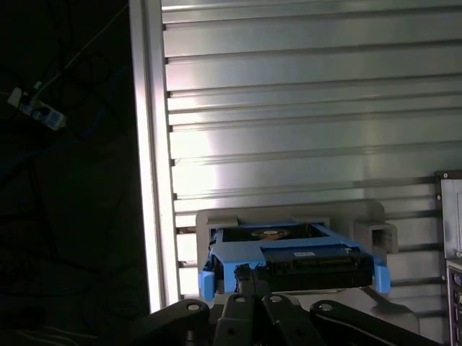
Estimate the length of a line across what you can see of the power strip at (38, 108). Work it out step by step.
True span ≈ 7.0 cm
Edges: (33, 118), (42, 102)
Span in pixels = sqrt((42 - 33)^2 + (118 - 102)^2) = 18 px
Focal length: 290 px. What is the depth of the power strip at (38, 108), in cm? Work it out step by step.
Depth = focal length * true span / span in pixels = 290 * 7.0 / 18 = 112.8 cm
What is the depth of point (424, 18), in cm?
33.1
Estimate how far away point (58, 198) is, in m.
1.129
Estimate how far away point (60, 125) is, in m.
1.119
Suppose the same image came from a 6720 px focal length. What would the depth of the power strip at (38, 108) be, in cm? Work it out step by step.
Depth = focal length * true span / span in pixels = 6720 * 7.0 / 18 = 2613.3 cm
